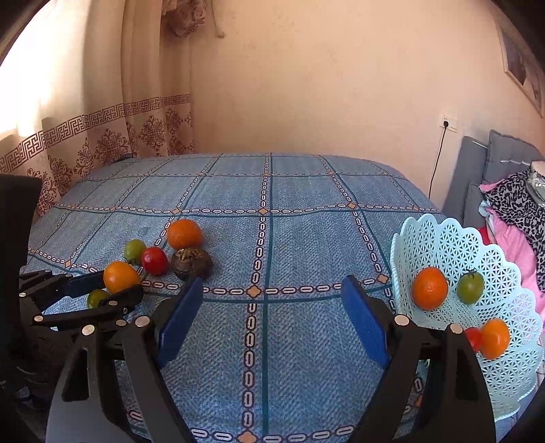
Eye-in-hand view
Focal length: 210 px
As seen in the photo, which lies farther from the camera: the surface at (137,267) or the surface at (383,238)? the surface at (383,238)
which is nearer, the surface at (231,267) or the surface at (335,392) the surface at (335,392)
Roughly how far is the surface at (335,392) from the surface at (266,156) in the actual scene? ~0.48 metres
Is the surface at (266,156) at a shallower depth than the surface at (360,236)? no
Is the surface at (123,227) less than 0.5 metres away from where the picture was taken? yes
